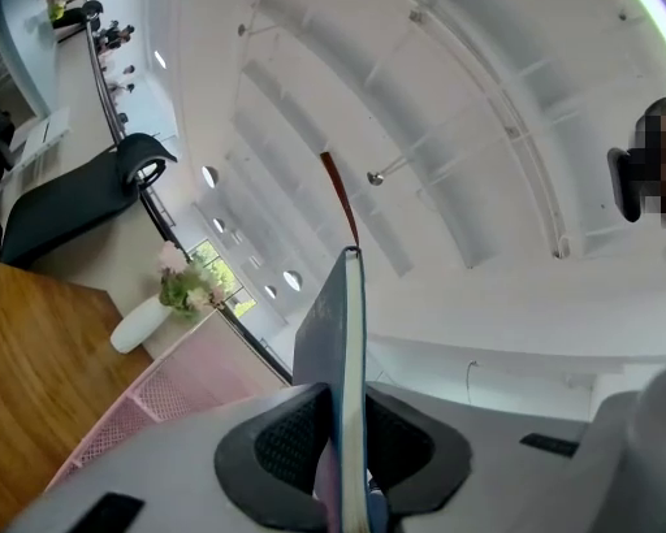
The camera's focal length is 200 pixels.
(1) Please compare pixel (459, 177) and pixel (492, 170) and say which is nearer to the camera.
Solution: That's pixel (492, 170).
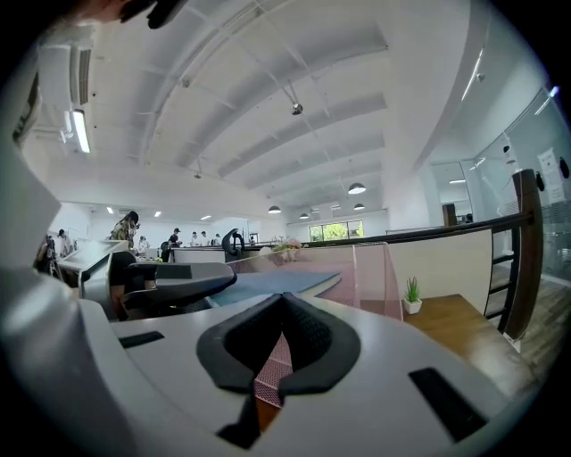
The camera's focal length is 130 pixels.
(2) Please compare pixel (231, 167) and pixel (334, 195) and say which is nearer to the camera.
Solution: That's pixel (231, 167).
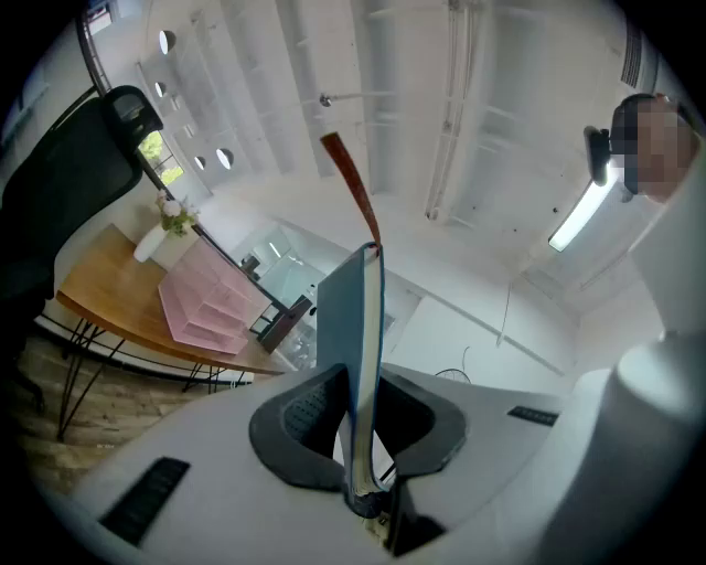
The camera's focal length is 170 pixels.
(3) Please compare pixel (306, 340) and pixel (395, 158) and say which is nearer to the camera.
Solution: That's pixel (395, 158).
